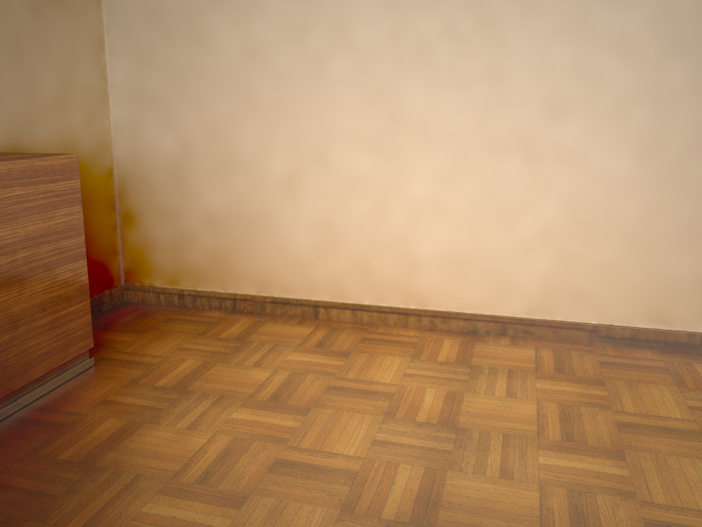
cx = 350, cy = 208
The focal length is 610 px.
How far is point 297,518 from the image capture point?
1.61 metres

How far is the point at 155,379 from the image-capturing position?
244 centimetres

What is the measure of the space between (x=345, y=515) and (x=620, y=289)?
5.53 feet

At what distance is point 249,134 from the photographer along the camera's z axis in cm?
306

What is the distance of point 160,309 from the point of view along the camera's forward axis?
3.29 metres

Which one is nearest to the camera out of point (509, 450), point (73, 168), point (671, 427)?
point (509, 450)

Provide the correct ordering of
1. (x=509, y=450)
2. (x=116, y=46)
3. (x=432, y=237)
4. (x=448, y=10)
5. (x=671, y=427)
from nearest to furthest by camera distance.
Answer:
(x=509, y=450), (x=671, y=427), (x=448, y=10), (x=432, y=237), (x=116, y=46)

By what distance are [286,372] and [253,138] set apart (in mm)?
1192

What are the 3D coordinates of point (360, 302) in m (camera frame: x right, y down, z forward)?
(0.05, 0.47, 3.04)

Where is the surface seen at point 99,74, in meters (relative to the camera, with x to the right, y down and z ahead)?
(-1.32, -0.70, 3.16)

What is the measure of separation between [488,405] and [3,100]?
234 cm

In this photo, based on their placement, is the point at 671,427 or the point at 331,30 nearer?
the point at 671,427

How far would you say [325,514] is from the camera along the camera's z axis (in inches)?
63.8

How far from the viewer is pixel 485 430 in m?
2.03

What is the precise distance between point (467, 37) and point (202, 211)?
160cm

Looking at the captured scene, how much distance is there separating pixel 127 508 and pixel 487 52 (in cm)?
219

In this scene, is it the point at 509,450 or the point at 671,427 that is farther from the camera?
the point at 671,427

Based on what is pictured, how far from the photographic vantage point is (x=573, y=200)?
2.68m

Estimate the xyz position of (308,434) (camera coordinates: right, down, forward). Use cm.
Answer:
(-14, 75, 201)

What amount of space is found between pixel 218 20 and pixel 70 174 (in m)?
1.11

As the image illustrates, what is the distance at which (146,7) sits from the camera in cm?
310

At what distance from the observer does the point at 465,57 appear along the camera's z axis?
8.90 ft

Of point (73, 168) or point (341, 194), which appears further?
point (341, 194)
